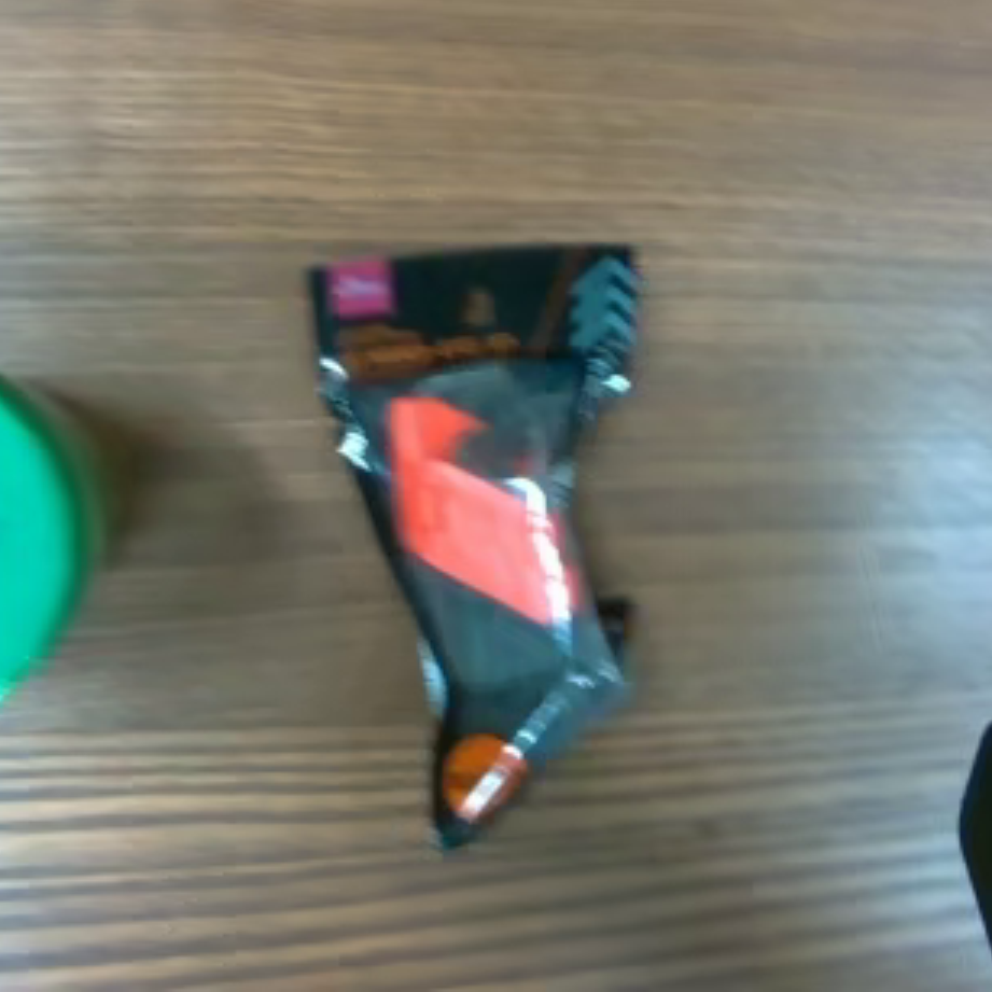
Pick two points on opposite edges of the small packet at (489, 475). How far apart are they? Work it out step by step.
Physical span ≈ 12.7 cm
Opposite edges: (472, 254), (516, 795)
Span in pixels = √((516 - 472)² + (795 - 254)²) = 543 px
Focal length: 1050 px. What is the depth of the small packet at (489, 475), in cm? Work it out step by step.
Distance from the camera = focal length × physical span / span in pixels = 1050 × 12.7 / 543 = 24.6 cm
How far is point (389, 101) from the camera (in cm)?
26.9
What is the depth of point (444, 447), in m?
0.249
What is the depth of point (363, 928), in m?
0.261
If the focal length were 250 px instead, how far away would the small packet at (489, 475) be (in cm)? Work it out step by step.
Distance from the camera = focal length × physical span / span in pixels = 250 × 12.7 / 543 = 5.8 cm
